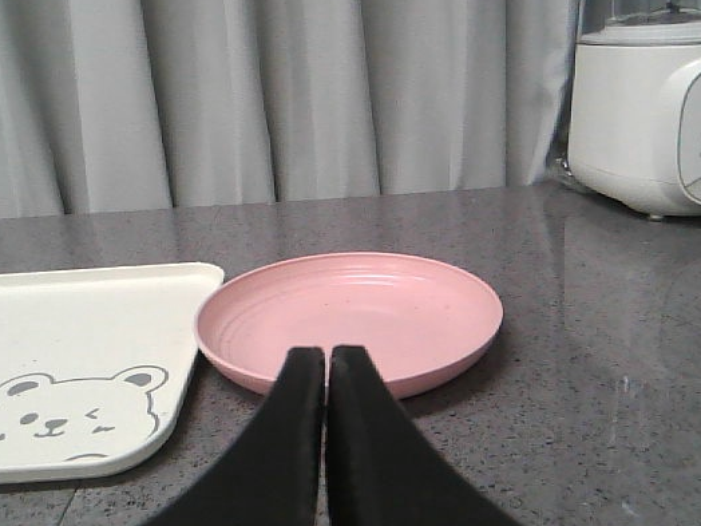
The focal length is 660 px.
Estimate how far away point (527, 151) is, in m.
0.81
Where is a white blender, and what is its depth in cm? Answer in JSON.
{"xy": [670, 117], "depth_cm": 58.4}
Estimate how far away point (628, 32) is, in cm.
63.3
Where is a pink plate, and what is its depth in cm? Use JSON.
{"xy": [349, 311], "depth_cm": 47.2}
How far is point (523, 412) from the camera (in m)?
0.35
